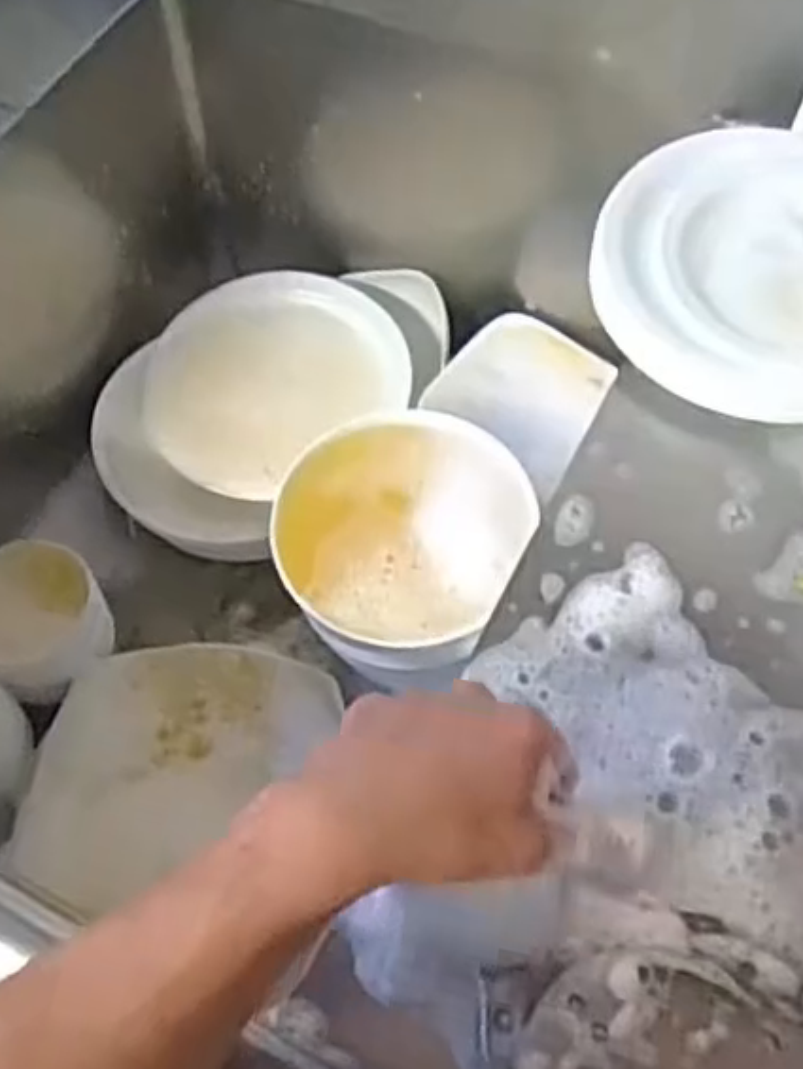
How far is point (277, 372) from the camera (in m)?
0.952
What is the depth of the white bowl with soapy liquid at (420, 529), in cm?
80.6
